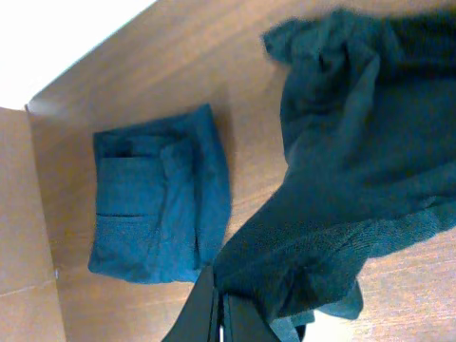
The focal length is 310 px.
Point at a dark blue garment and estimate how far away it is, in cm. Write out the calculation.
Location: (163, 190)
Endpoints: (157, 282), (164, 119)
Size in pixels = √((164 - 157)² + (282 - 119)²) = 163 px
Real size ≈ 26.2 cm
Depth = focal length × real size / size in pixels = 310 × 26.2 / 163 = 49.8 cm
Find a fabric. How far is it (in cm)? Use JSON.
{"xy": [405, 101], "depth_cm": 31.1}
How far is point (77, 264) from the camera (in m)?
0.64
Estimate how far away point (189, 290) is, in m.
0.50
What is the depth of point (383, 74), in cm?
33.9
